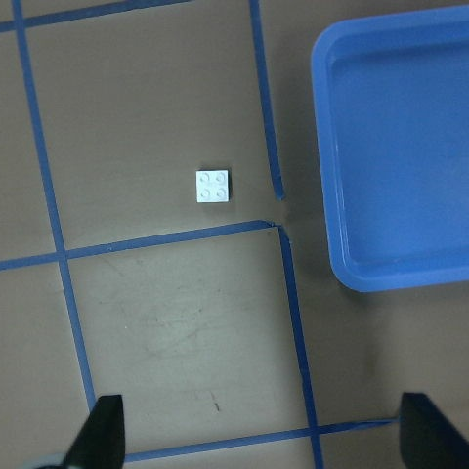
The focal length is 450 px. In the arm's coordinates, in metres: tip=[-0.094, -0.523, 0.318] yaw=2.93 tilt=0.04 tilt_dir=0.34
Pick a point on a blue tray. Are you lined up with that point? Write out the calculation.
Blue tray: pixel (427, 95)
Where the gripper would land: (250, 252)
Error right in the image ≈ 0.180 m
Error up in the image ≈ 0.159 m
Image right, in the arm's axes = (cos(yaw), sin(yaw)) = (cos(2.93), sin(2.93)) = (-0.978, 0.210)
Image up, in the arm's axes = (-sin(yaw), cos(yaw)) = (-0.210, -0.978)
Move = error right × image right + error up × image up = 0.180 × (-0.978, 0.210) + 0.159 × (-0.210, -0.978) = (-0.209, -0.118) m
New position = tip + move = (-0.094, -0.523) + (-0.209, -0.118) = (-0.303, -0.641) m
Length of the move = √((-0.209)² + (-0.118)²) = 0.240 m
Lined up (within 0.02 m)? 0.240 ≥ 0.02, so no
